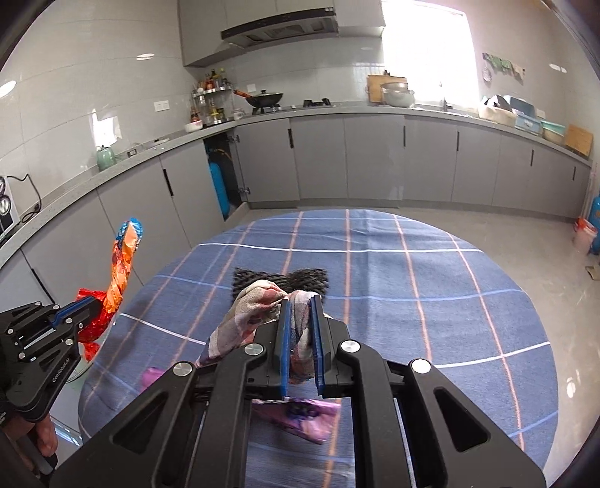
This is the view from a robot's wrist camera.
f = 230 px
Question: How far is the point at 324,443 from me, looking through this camera? Answer in cm.
Answer: 13.9 cm.

Question: Distance of the point at 333,260 from the lens? Answer in cm.
Answer: 33.9 cm.

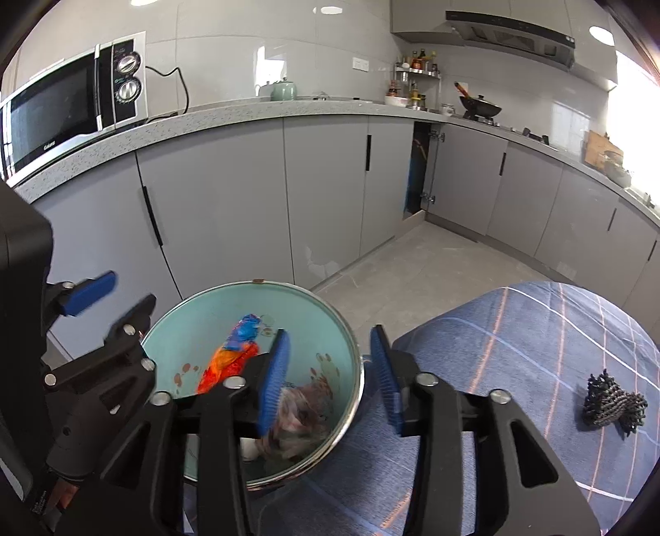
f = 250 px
Question: How far is the point at 476,318 from me, looking through this camera? Answer in cm.
Answer: 21.6 cm.

Question: Distance of the point at 154,142 from the lens? Answer in cm.
Answer: 38.6 cm.

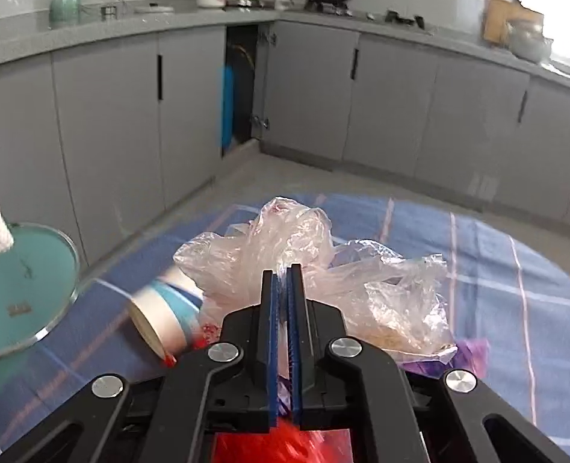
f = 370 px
Question: How far is the point at 365,37 from me, looking through this camera? Answer in cm.
Answer: 151.9 cm.

Question: Distance of the point at 27,89 from the lens? Answer in cm.
Answer: 65.8 cm.

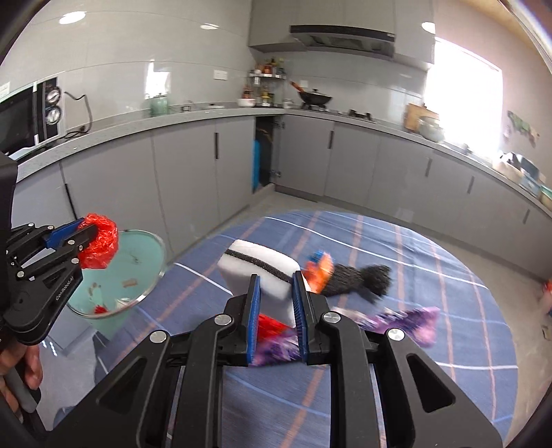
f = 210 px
Question: How far is the point at 237,163 from me, looking through this camera? Answer in cm.
Answer: 133.5 cm.

Question: Distance of the point at 172,159 from the lens? Answer in cm.
Answer: 85.6 cm.

